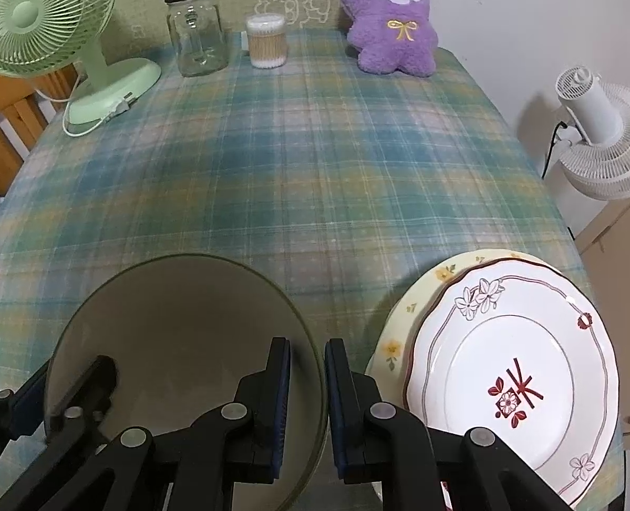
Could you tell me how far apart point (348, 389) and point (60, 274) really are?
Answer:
11.4 inches
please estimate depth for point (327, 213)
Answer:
10.7 inches
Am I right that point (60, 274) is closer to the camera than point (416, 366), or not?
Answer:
no
